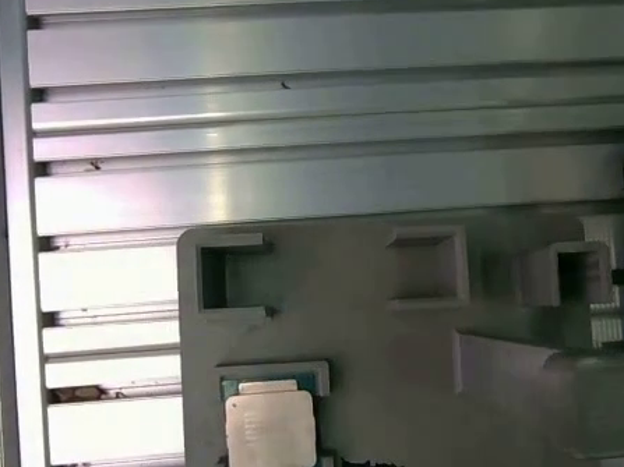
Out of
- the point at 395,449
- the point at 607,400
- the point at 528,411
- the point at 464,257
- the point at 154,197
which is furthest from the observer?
the point at 154,197

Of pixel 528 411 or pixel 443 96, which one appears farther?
pixel 443 96

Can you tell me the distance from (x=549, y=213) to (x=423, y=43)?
11.7 cm

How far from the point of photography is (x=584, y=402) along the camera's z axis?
0.480ft

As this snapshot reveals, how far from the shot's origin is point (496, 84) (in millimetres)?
309

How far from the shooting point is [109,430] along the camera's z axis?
0.933 feet

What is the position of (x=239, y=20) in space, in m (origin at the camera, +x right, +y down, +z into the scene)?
(-0.039, -0.116, 0.312)

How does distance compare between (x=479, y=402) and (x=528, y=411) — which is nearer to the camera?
(x=528, y=411)

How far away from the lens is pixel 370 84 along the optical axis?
30.9 cm

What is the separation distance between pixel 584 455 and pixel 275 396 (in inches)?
6.06

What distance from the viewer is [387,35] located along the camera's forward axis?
31.2 centimetres

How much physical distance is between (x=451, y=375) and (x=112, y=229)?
19.4cm

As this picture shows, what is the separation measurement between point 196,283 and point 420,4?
20.0 cm

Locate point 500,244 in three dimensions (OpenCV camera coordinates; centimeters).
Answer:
(10.1, 0.6, 29.2)

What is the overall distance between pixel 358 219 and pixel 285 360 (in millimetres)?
84

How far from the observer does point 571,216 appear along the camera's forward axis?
0.297 meters

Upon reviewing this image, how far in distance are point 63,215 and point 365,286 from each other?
0.163 metres

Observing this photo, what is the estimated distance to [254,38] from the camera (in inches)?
12.25

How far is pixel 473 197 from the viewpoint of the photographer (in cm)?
30.0

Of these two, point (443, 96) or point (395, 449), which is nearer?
point (395, 449)

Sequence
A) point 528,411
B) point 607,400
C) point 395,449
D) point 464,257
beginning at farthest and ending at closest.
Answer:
point 395,449, point 464,257, point 528,411, point 607,400

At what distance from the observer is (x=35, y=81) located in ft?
1.004

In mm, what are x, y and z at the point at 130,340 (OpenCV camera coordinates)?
(-95, 57, 290)
